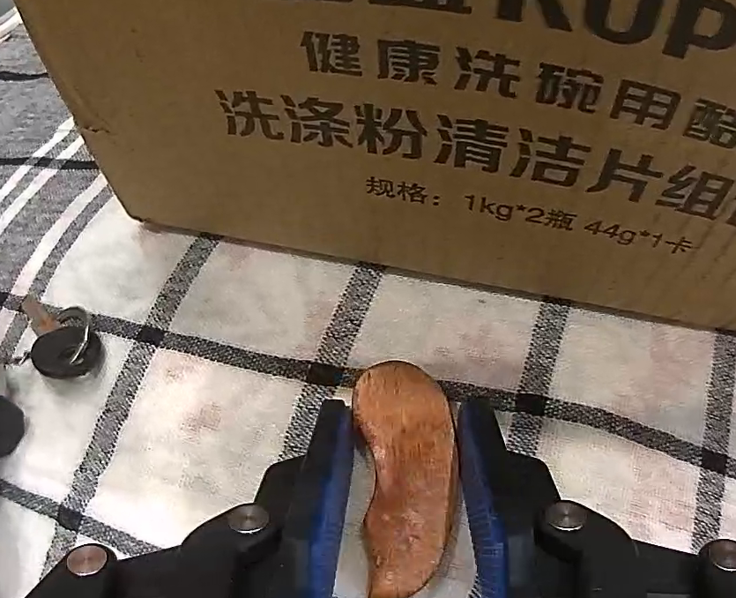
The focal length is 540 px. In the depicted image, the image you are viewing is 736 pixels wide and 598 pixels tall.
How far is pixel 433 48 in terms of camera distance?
0.079 meters

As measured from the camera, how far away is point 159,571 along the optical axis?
0.068 meters

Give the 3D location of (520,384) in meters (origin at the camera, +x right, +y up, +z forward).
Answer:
(0.038, -0.021, 0.131)

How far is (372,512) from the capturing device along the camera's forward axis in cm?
11.3

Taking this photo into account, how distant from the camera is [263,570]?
0.069 meters

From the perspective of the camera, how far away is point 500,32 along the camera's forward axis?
0.072m

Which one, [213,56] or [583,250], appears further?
[583,250]

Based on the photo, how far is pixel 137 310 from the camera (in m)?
0.150

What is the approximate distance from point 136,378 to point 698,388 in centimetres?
15.2

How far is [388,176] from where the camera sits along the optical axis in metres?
0.111

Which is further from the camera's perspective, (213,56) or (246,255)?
(246,255)

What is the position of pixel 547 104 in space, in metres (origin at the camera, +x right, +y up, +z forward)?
(0.029, 0.032, 0.082)

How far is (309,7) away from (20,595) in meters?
0.158

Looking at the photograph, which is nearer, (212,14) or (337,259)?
(212,14)

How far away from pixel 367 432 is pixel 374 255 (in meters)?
0.046

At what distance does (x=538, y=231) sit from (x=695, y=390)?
6.4 cm

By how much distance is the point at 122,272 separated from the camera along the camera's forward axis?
0.516ft

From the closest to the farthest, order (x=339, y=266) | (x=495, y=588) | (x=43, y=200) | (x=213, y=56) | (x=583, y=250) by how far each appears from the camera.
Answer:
(x=495, y=588)
(x=213, y=56)
(x=583, y=250)
(x=339, y=266)
(x=43, y=200)

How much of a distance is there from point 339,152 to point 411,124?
0.060ft

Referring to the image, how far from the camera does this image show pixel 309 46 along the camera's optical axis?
85 millimetres

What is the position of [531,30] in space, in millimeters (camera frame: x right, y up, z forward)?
(24, 39, 70)

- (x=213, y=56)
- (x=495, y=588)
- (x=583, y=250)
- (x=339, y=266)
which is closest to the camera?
(x=495, y=588)

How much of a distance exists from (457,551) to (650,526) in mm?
47
